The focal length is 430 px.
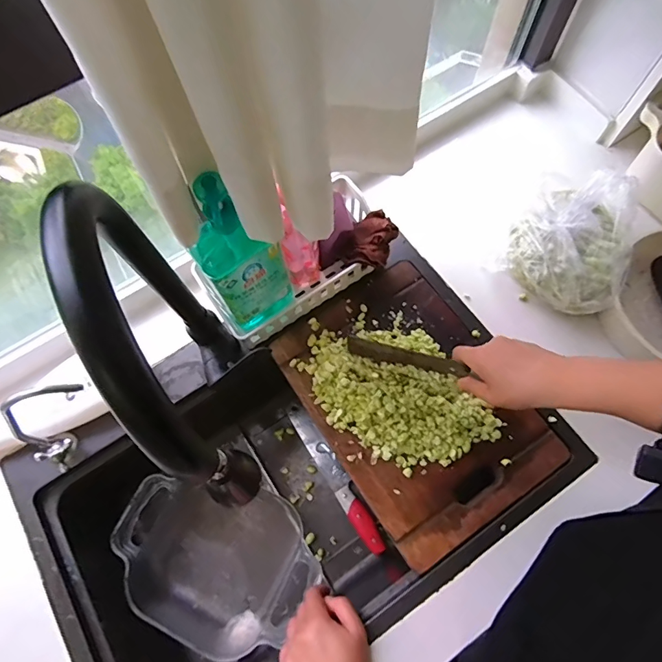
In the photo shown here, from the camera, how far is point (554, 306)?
63.3cm

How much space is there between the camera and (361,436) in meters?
0.594

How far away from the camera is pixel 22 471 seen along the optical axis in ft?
2.030

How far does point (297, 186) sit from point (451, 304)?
36.7 centimetres

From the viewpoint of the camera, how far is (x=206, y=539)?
74.8cm

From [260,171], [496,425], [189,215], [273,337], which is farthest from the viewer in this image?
[273,337]

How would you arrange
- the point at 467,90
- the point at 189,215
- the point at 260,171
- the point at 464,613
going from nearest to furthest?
the point at 260,171
the point at 189,215
the point at 464,613
the point at 467,90

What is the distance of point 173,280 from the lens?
44.2 centimetres

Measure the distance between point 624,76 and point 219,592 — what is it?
3.686 feet

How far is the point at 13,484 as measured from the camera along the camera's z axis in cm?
60.7

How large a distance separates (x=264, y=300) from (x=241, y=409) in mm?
376

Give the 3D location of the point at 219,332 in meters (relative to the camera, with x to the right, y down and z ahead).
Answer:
(-0.146, 0.002, 0.569)

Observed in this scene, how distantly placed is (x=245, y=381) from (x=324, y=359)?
0.332m

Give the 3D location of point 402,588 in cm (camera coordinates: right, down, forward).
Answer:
(9.1, 32.8, 55.1)

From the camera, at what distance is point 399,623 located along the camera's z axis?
517mm

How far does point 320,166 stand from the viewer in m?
0.368

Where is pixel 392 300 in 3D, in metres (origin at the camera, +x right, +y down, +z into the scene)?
(0.095, -0.047, 0.666)

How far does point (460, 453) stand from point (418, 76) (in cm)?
44.5

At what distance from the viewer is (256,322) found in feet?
2.192

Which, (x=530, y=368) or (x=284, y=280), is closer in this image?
(x=530, y=368)

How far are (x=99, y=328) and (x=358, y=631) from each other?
1.562 ft

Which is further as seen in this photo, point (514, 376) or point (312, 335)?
point (312, 335)

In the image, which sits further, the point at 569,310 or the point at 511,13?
the point at 511,13
